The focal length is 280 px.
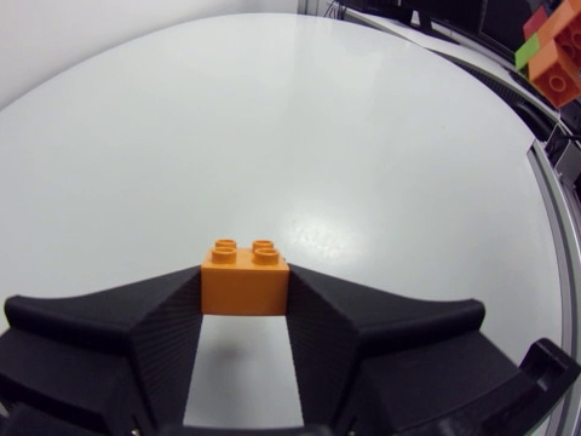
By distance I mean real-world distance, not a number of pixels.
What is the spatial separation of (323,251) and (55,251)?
0.197 metres

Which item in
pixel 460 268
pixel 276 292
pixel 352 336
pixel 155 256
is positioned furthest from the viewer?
pixel 460 268

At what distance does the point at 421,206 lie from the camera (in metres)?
0.226

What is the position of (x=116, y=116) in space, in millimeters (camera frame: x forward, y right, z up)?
(256, -198, 117)

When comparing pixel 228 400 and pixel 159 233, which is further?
pixel 159 233

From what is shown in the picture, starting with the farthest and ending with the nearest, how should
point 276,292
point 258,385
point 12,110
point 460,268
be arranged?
point 12,110, point 460,268, point 258,385, point 276,292

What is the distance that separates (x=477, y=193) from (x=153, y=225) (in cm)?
31.8

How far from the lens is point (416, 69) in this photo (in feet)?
1.661

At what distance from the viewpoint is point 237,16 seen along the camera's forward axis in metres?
0.658

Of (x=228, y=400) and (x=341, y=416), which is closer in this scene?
(x=341, y=416)

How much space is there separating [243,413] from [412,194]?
0.215 metres

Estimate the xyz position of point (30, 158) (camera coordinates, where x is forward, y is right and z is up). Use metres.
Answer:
(0.197, -0.284, 0.062)

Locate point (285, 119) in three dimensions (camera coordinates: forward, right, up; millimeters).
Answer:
(281, -4, 105)

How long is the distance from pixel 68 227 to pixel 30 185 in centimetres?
8.9

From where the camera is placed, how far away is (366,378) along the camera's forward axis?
0.039 metres

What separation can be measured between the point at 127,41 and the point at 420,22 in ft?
4.667

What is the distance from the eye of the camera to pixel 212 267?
0.095 meters

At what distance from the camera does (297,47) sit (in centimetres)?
46.7

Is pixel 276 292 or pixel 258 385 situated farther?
pixel 258 385

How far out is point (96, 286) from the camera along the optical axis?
0.141 metres

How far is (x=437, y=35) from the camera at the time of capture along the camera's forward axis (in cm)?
102.5

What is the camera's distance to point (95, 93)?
29.0 centimetres

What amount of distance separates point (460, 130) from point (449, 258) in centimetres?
25.4
